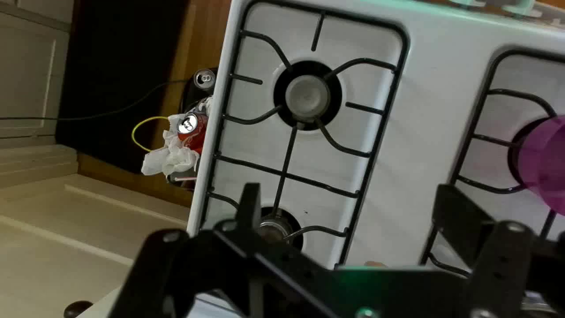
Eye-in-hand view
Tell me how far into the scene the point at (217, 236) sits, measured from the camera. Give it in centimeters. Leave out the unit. 11.0
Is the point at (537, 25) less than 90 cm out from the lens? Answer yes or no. Yes.
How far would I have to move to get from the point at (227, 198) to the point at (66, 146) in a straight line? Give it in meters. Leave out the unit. 1.485
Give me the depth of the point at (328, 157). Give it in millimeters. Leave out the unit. 479
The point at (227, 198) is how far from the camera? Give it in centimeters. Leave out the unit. 46.6
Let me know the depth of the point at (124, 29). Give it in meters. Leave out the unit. 1.442
